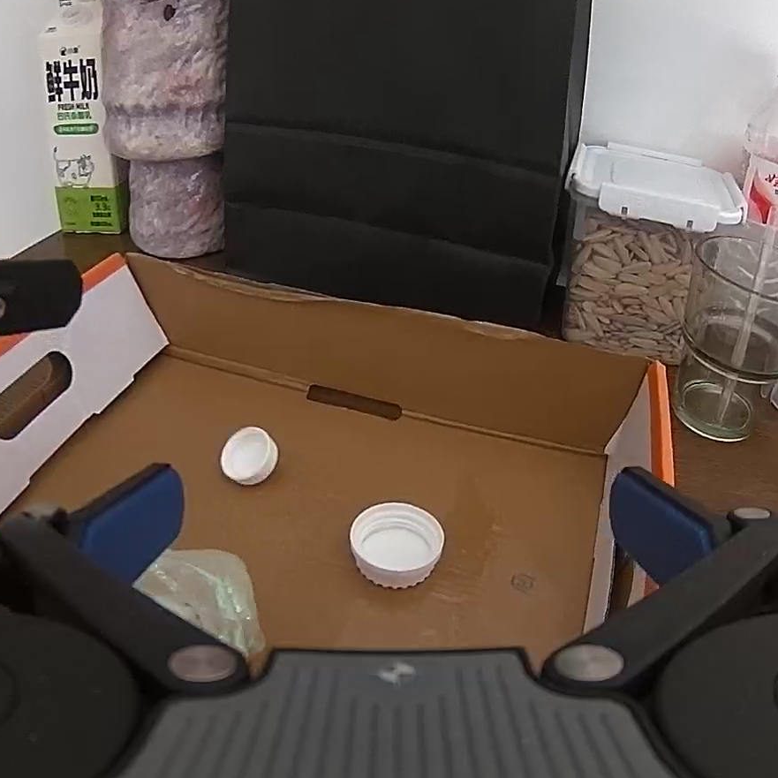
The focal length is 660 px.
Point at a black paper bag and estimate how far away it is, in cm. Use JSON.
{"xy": [407, 76], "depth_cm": 40.7}
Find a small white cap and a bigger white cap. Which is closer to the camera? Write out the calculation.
Small white cap: at (250, 456), depth ≈ 33.4 cm
Bigger white cap: at (396, 544), depth ≈ 28.1 cm
Comparison: 28.1 < 33.4
Closer to the camera: bigger white cap
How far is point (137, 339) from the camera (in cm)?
39.3
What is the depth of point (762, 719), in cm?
4.3
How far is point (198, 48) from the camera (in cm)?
45.9
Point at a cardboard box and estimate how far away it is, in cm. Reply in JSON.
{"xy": [398, 376], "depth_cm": 37.0}
